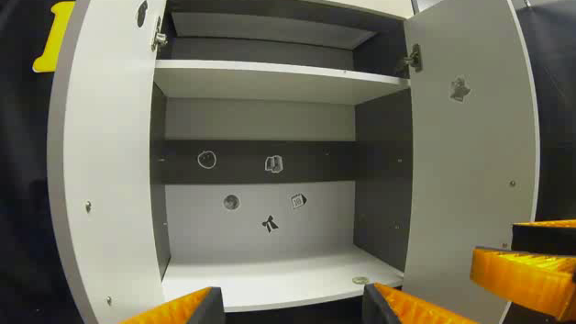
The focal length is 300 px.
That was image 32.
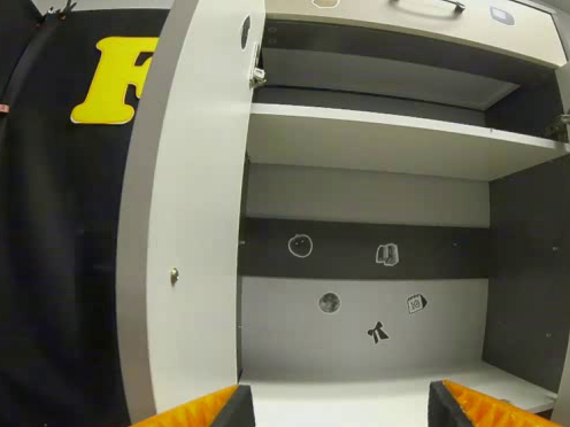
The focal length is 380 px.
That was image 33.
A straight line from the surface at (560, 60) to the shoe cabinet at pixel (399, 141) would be 33.3 cm long.
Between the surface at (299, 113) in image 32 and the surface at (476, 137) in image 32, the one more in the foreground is the surface at (476, 137) in image 32.
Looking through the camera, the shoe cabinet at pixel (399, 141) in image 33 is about 49.5 cm away.
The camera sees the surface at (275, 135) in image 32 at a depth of 74.1 cm.
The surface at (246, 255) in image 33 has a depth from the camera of 68.0 cm.
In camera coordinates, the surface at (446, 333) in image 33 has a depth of 66.1 cm.
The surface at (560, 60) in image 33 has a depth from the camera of 42.4 cm.
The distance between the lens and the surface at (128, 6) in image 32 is 23.1 cm.
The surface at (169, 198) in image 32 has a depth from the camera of 67.6 cm.
